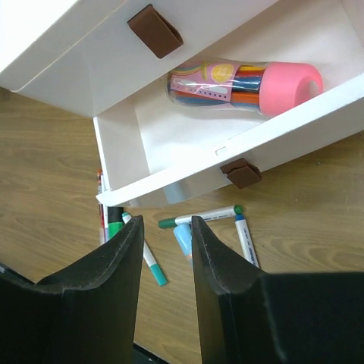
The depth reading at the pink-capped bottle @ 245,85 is 23.8 cm.
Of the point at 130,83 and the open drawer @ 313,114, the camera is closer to the open drawer @ 313,114.
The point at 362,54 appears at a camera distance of 23.3 cm.
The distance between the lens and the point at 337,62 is 24.2 cm.
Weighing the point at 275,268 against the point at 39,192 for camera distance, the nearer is the point at 275,268.
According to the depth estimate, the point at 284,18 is 26.6 cm from the camera.
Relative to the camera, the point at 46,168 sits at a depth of 59.7 cm.
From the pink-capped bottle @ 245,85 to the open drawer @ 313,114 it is 7.0 cm.
